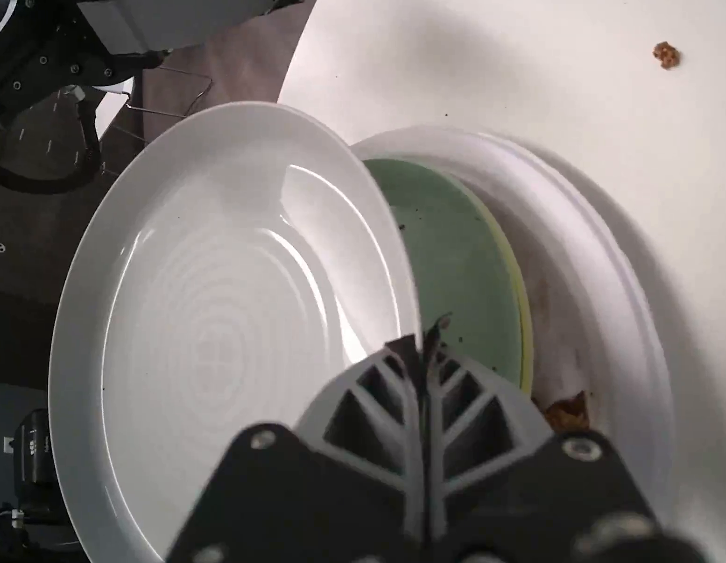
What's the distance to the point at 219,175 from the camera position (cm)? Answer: It's roughly 19.9 cm from the lens.
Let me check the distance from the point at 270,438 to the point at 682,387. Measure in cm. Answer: roughly 12.6 cm
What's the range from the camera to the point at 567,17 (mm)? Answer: Its depth is about 187 mm.
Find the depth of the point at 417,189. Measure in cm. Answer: That's 17.2 cm.
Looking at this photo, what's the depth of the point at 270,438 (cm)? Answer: About 8.2 cm.
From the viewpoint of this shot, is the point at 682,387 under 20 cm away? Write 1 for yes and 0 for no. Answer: 1
